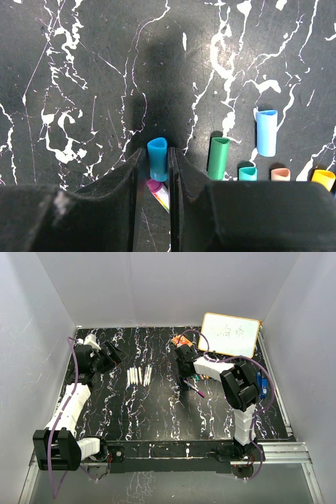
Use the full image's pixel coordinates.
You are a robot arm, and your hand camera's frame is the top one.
As the crow flies, pixel 314,57 to the blue cap located at 157,157 is 11.8 cm.
From the lens, pixel 191,75 is about 13.3 cm away.
Judging by eye, the blue cap located at 157,157 is 13.8 cm from the camera.
The camera sees pixel 314,57 at a depth of 12.8 cm.
From the lens, pixel 97,119 is about 14.5 cm away.
